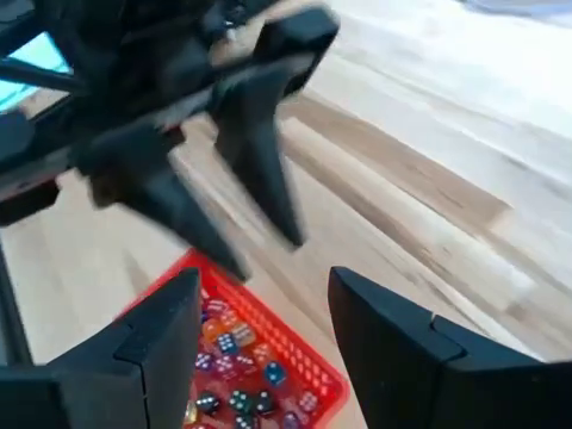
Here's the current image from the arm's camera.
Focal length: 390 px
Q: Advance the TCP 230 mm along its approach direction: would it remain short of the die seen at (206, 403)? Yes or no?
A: no
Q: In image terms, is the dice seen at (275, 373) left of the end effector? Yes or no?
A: no
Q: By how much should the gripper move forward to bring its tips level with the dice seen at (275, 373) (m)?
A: 0.126 m
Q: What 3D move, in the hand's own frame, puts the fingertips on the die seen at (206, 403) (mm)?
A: 32 mm left / 174 mm down / 121 mm forward
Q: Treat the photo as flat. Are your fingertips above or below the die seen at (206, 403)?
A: above
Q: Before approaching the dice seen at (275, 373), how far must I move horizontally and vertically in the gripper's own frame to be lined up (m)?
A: 0.019 m right / 0.151 m down
